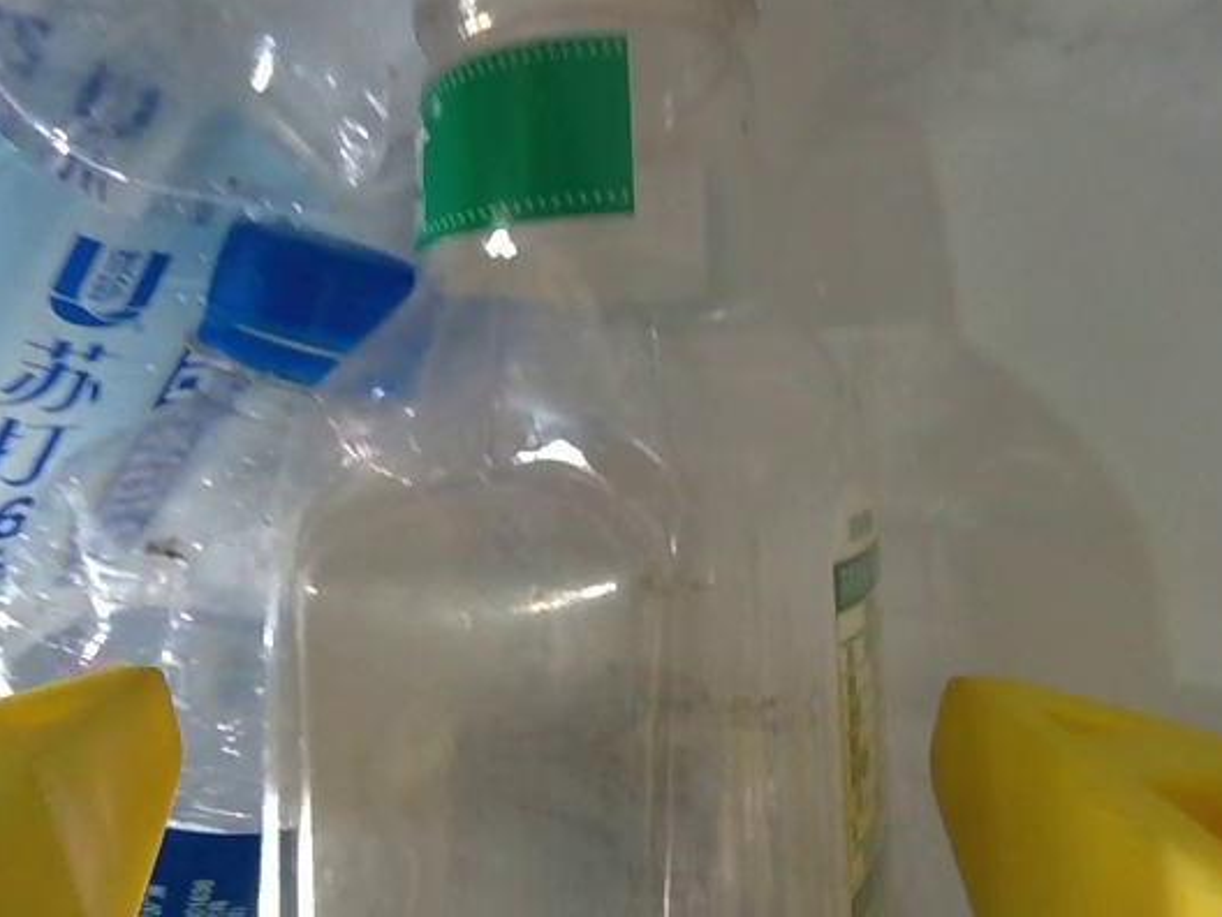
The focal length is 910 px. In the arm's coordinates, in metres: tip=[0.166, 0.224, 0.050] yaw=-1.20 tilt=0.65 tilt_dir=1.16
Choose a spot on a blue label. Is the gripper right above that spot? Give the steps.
Blue label: at (209, 871)
Going straight down, the gripper lands at: (691, 629)
Error right in the picture ~ -0.045 m
Error up in the picture ~ -0.025 m
Picture right, in the arm's axes = (cos(yaw), sin(yaw)) = (cos(-1.20), sin(-1.20)) = (0.362, -0.932)
Picture up, in the arm's axes = (-sin(yaw), cos(yaw)) = (0.932, 0.362)
Move = error right * picture right + error up * picture up = -0.045 * (0.362, -0.932) + (-0.025) * (0.932, 0.362) = (-0.040, 0.033) m
Goal = tip + move = (0.166, 0.224) + (-0.040, 0.033) = (0.126, 0.257) m
Distance to move = sqrt((-0.040)**2 + 0.033**2) = 0.052 m
Lined up (within 0.02 m)? 0.052 >= 0.02, so no
